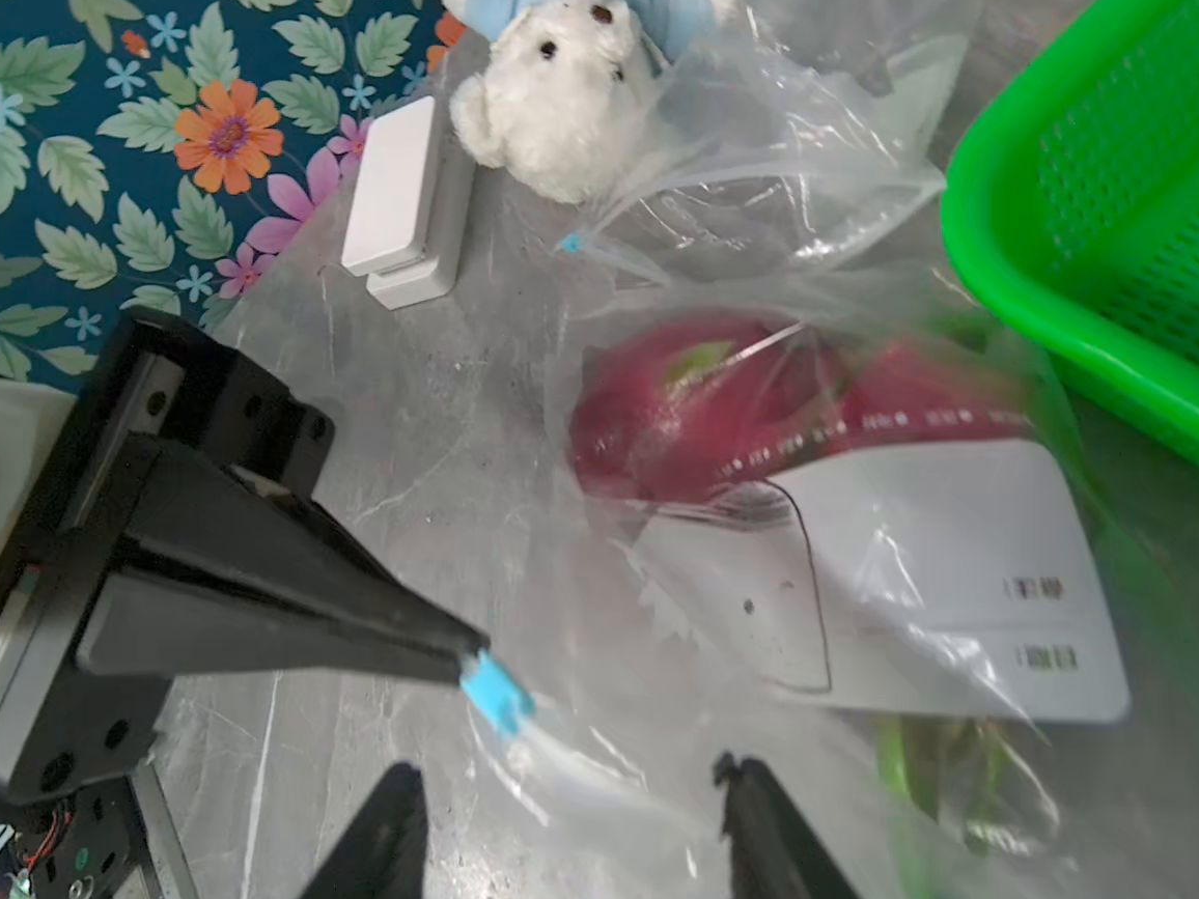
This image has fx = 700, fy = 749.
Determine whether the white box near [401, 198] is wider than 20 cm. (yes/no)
No.
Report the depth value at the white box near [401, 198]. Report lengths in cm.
About 51.6 cm.
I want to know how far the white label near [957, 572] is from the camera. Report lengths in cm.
I'd say 19.2 cm.
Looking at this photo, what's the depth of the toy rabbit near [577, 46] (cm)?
I'd estimate 42.0 cm.
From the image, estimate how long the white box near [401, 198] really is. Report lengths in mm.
That's around 159 mm.
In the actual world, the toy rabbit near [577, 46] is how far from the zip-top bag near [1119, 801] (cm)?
Straight line: 41.4 cm.
